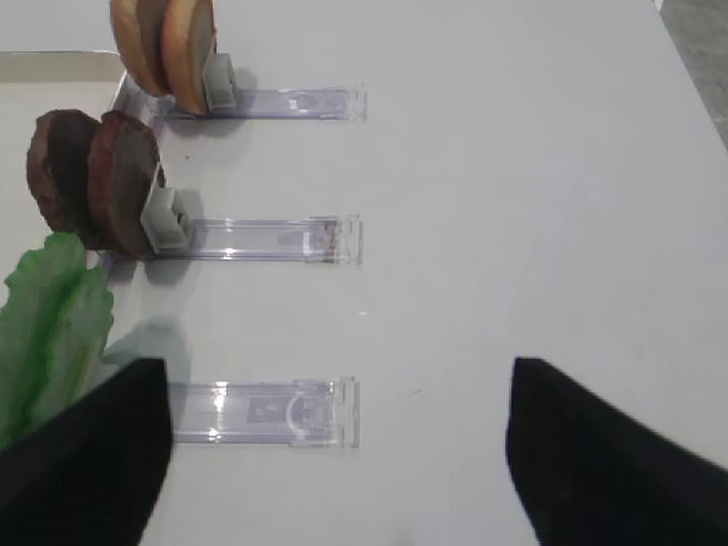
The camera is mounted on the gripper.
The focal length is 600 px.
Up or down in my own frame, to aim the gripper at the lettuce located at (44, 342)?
down
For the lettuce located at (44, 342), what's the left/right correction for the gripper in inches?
left 5.0
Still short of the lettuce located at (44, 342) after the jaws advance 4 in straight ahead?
yes
